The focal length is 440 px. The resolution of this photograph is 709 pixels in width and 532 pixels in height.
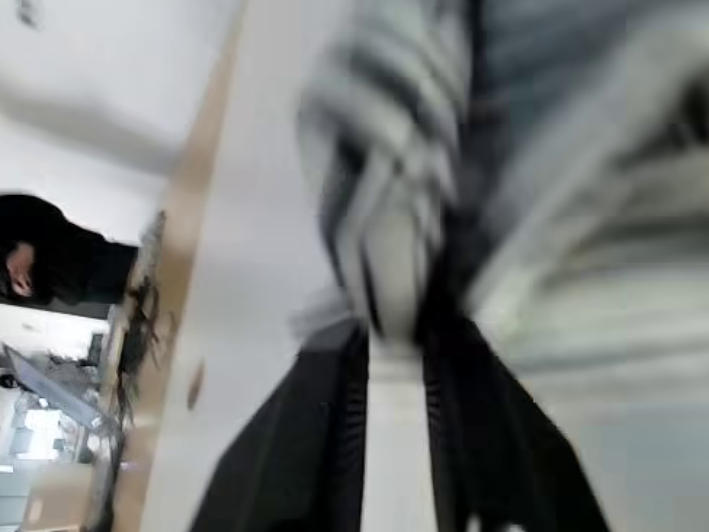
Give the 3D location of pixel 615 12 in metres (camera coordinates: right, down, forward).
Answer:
(0.082, -0.079, 0.145)

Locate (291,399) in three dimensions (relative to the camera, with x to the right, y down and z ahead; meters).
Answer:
(-0.010, 0.020, 0.066)

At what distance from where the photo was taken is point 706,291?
0.356 feet

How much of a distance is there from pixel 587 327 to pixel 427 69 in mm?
82

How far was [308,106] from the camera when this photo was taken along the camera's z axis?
0.484 ft

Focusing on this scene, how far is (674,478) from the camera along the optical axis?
3.93 inches

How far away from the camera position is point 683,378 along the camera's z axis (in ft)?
0.347

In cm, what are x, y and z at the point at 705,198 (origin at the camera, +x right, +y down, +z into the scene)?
(9.1, -1.7, 11.4)

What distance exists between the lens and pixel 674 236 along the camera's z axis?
0.117 m

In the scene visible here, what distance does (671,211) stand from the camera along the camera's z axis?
11.9cm

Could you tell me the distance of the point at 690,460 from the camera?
9.9cm

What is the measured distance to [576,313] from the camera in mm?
124

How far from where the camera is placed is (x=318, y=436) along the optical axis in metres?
0.059
